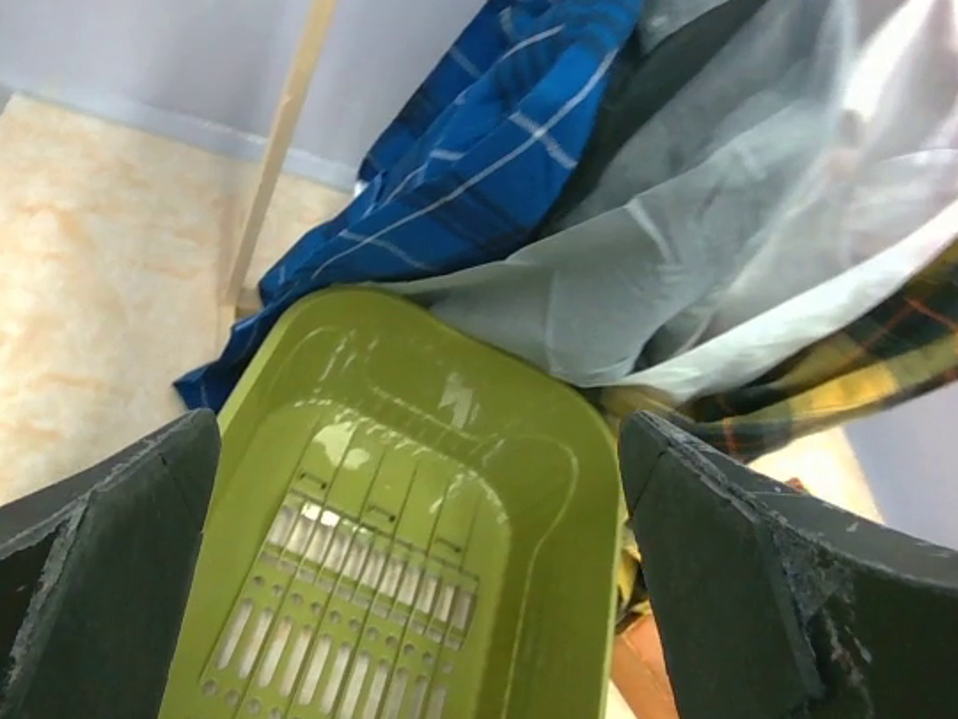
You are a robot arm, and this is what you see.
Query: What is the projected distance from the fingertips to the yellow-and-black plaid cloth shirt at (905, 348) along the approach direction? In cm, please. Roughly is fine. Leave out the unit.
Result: 18
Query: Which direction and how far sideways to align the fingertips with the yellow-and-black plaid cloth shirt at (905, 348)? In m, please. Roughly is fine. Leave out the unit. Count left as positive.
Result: -0.28
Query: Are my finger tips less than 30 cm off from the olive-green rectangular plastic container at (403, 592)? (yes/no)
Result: No.
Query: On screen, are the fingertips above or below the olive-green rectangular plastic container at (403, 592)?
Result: Above.
